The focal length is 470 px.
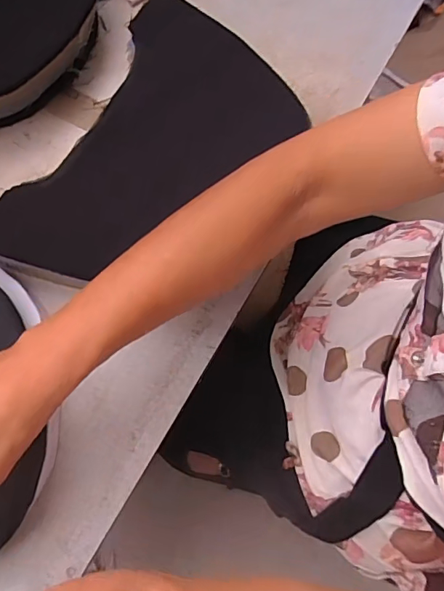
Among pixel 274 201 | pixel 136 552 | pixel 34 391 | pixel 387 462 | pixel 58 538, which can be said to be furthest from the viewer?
pixel 136 552

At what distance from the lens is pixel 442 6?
3.474 feet

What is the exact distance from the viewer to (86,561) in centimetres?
35.6

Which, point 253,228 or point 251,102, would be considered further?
point 251,102

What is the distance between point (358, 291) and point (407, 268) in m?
0.049

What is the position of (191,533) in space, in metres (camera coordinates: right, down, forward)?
(-0.052, 0.363, 0.741)

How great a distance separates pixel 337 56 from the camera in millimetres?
509

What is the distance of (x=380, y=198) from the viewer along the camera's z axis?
29.6cm

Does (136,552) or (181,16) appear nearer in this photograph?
(181,16)

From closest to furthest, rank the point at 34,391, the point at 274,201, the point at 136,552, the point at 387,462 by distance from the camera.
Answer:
the point at 34,391 → the point at 274,201 → the point at 387,462 → the point at 136,552

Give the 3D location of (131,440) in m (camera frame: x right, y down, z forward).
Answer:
(-0.076, 0.117, 0.384)

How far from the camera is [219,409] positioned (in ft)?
2.433

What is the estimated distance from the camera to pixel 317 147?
0.290 metres

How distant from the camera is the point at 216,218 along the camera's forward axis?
290mm

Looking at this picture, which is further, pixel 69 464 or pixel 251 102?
pixel 251 102

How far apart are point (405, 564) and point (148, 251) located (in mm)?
368

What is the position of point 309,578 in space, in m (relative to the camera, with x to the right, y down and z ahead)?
(0.123, 0.415, 0.736)

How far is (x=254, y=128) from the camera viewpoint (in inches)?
17.13

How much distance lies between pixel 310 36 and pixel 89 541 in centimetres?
53.2

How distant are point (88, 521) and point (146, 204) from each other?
260 mm

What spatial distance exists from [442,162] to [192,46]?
277 mm

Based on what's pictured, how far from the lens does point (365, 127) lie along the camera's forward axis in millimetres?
276

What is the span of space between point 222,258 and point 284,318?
0.269m
